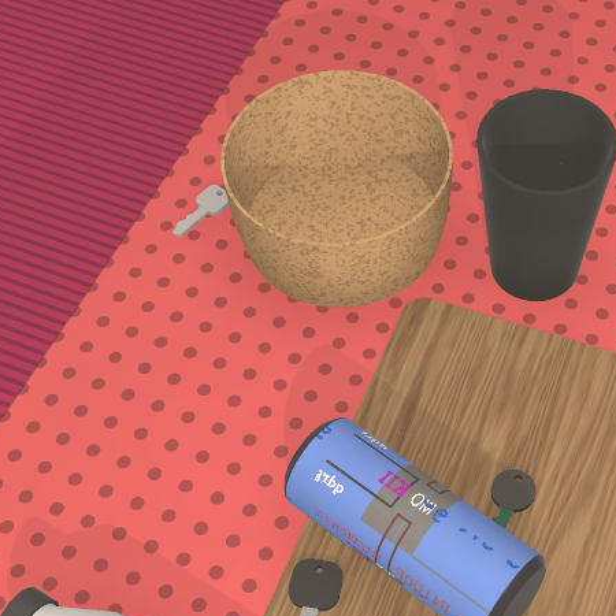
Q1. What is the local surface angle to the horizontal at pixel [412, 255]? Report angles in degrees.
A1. 85 deg

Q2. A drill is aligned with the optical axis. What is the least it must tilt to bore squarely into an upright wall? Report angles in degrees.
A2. 55 deg

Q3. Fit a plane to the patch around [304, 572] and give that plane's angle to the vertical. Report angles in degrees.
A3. 90 deg

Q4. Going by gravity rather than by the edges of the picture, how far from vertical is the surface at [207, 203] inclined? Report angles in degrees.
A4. 88 deg

